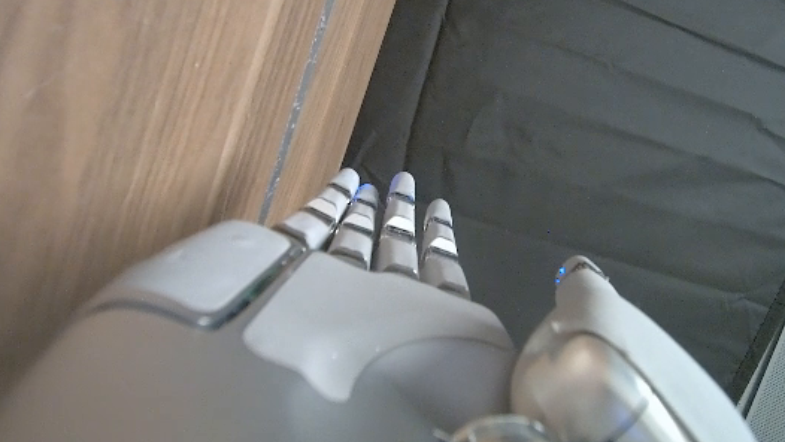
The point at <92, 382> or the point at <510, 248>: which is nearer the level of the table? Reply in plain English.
The one that's lower is the point at <92, 382>.

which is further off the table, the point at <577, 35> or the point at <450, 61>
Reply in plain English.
The one that's higher is the point at <577, 35>.

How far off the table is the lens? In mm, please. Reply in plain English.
The lens's height over the table is 104 mm.

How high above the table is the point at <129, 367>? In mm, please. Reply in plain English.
Relative to the table, the height of the point at <129, 367> is 75 mm.

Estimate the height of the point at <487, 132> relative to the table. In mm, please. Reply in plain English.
Relative to the table, the height of the point at <487, 132> is 202 mm.

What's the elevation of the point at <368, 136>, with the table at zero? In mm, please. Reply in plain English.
The point at <368, 136> is 25 mm above the table.

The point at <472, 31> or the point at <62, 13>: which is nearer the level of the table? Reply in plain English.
The one that's lower is the point at <62, 13>.

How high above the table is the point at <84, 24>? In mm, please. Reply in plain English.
Relative to the table, the height of the point at <84, 24> is 0 mm.

